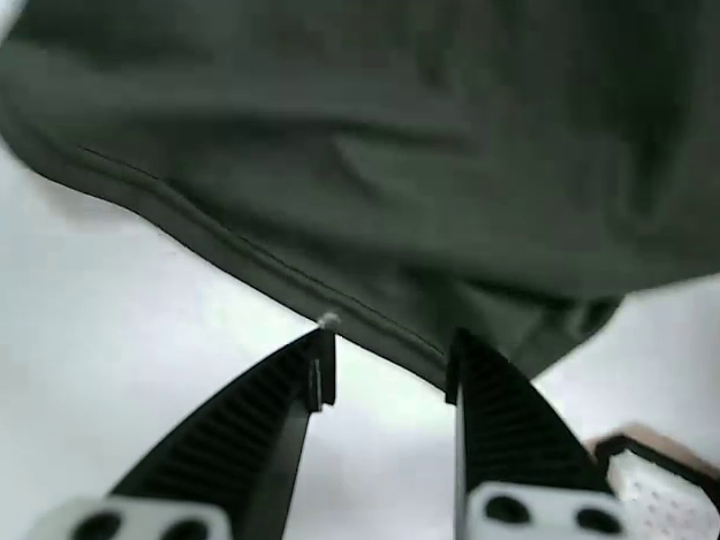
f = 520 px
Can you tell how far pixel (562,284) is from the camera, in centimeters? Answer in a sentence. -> Relative to the camera, pixel (562,284) sits at a depth of 21.5 cm.
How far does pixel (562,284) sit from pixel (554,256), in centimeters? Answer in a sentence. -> Pixel (554,256) and pixel (562,284) are 1.4 cm apart.
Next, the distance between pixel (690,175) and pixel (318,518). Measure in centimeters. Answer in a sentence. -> The distance separating pixel (690,175) and pixel (318,518) is roughly 23.2 cm.
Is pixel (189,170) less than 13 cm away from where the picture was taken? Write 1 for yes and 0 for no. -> 0
